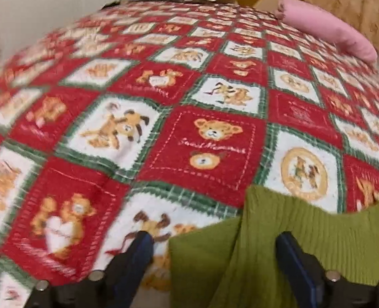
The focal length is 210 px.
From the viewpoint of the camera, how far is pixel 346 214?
124mm

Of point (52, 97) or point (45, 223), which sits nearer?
point (45, 223)

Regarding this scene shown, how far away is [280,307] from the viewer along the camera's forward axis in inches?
2.87

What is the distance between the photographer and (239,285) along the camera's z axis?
83 millimetres

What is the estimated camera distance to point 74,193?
0.450ft

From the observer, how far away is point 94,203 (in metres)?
0.136

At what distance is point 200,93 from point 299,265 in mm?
200

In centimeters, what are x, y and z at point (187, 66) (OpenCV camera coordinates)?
(-0.6, -12.9, 28.1)

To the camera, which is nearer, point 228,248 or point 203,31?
point 228,248

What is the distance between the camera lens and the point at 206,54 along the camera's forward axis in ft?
1.060

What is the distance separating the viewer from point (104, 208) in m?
0.135

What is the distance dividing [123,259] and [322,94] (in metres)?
0.347

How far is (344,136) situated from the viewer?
0.193m

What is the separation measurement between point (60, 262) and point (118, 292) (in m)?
0.074

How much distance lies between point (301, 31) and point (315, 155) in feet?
2.816

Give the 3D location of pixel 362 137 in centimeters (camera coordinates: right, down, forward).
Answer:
(23.3, -3.2, 20.6)

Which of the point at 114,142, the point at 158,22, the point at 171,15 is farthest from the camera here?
the point at 171,15
